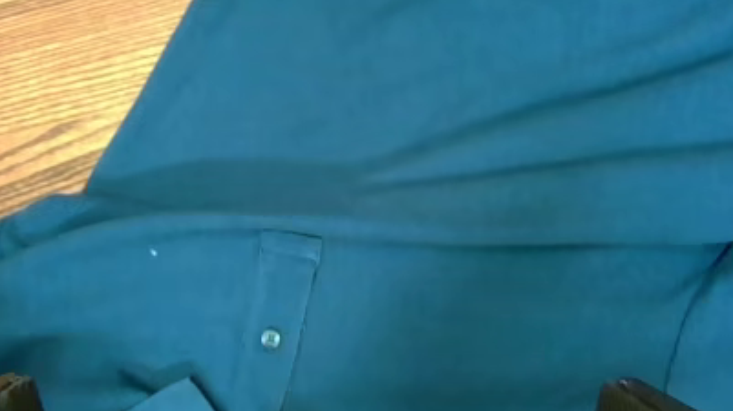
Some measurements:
What depth would a depth sensor at the camera report for pixel x=593, y=114?
Options: 27.9 inches | 13.4 inches | 6.4 inches | 3.1 inches
13.4 inches
Pixel x=282, y=128 is how far from the camera?
Options: 23.3 inches | 8.9 inches | 14.4 inches
14.4 inches
What's the as-the-crow-flies distance from pixel x=337, y=326 to pixel x=282, y=128?
Options: 4.9 inches | 7.5 inches
4.9 inches
Find the depth of pixel x=185, y=75.
Options: 24.8 inches | 14.7 inches
14.7 inches
Using depth, how far is pixel x=185, y=75 from pixel x=333, y=170?
Options: 4.6 inches | 2.3 inches
4.6 inches
Straight-line distance, pixel x=24, y=265 to pixel x=593, y=114?
Options: 6.5 inches | 13.6 inches | 9.4 inches | 4.5 inches
13.6 inches
